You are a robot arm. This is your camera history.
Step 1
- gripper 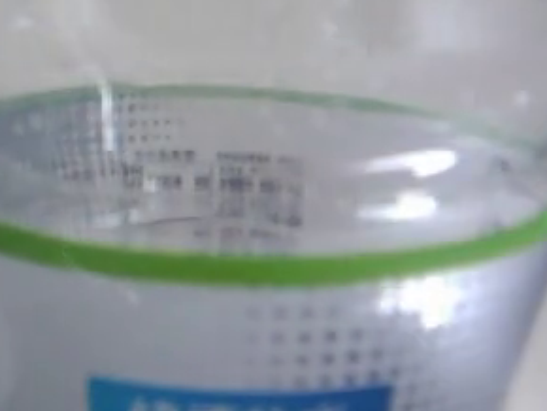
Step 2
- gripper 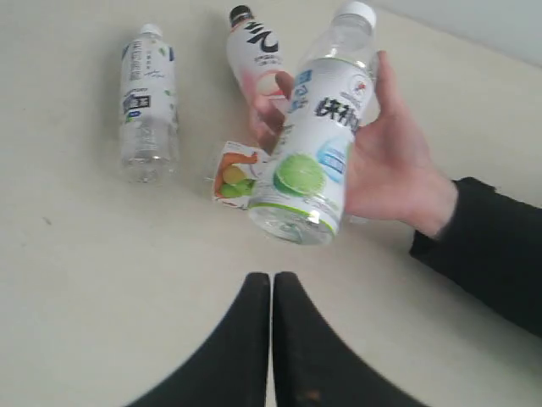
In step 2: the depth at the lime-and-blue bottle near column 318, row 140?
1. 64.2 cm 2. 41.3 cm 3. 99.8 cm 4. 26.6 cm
4
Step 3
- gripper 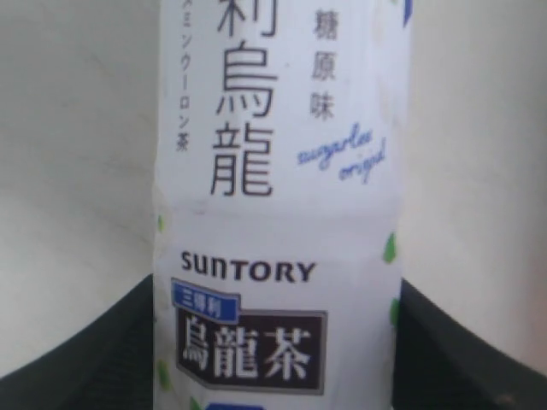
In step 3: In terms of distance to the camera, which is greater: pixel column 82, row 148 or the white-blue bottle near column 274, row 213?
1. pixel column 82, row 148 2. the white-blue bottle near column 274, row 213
1
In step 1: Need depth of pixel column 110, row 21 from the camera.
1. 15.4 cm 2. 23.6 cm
2
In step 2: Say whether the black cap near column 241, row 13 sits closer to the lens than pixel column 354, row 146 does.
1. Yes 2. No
2
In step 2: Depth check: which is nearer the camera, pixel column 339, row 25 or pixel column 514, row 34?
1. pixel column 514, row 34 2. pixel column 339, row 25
2
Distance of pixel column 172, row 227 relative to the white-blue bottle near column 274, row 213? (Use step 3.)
2.1 cm
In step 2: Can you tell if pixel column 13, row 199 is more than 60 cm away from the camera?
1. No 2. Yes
1
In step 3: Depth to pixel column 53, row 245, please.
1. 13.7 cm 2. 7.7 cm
1
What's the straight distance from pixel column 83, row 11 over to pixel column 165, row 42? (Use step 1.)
2.2 cm
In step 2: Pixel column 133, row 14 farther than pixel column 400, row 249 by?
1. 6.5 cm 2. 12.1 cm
2
